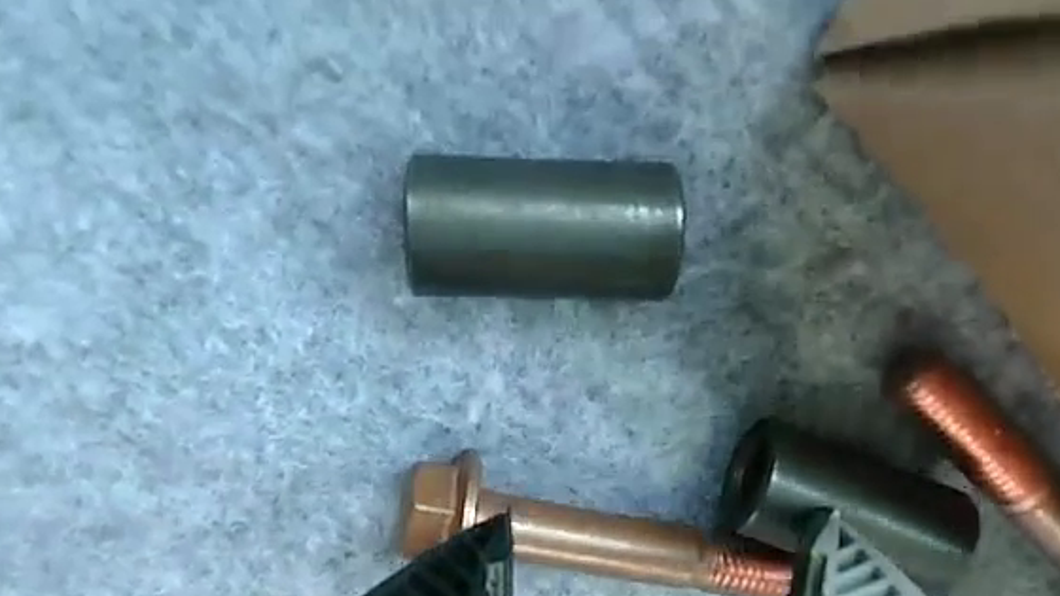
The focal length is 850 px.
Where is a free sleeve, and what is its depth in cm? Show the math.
Pixel: (540, 229)
Edge pixels: (403, 225), (685, 230)
Apparent size = sqrt((685 - 403)**2 + (230 - 225)**2) = 282 px
Real size ~ 3.3 cm
Depth = focal length * real size / apparent size = 850 * 3.3 / 282 = 9.9 cm
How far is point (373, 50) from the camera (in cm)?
10.7
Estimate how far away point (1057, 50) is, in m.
0.063
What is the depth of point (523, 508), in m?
0.126
